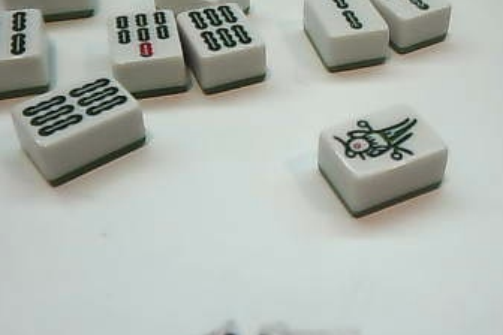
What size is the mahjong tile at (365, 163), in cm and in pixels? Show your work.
Real size ≈ 4.7 cm
Endpoints: (326, 178), (437, 136)
Size in the image = √((437 - 326)² + (178 - 136)²) = 119 px
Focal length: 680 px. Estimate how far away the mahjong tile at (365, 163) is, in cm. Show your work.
Depth = focal length × real size / size in the image = 680 × 4.7 / 119 = 26.9 cm
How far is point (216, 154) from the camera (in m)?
0.29
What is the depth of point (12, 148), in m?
0.29
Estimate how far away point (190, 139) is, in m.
0.30
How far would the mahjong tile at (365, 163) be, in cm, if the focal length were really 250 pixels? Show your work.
Depth = focal length × real size / size in the image = 250 × 4.7 / 119 = 9.9 cm
